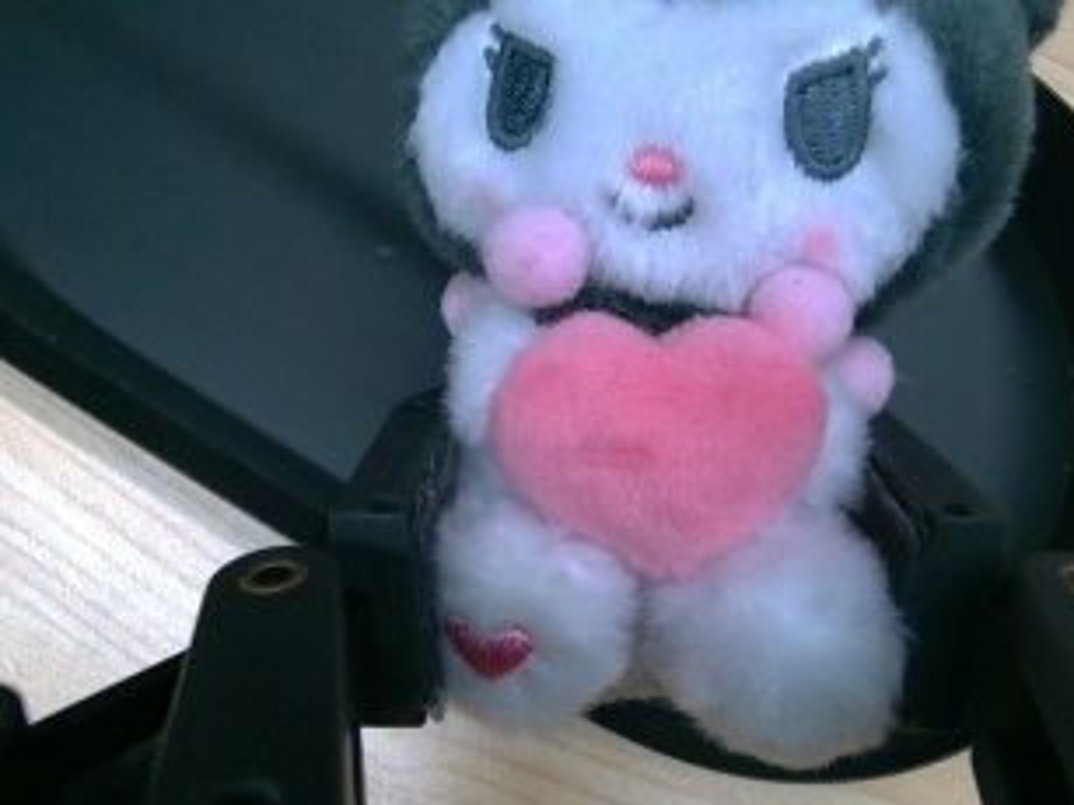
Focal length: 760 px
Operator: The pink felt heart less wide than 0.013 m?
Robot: nope
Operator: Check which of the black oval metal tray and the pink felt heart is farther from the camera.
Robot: the black oval metal tray
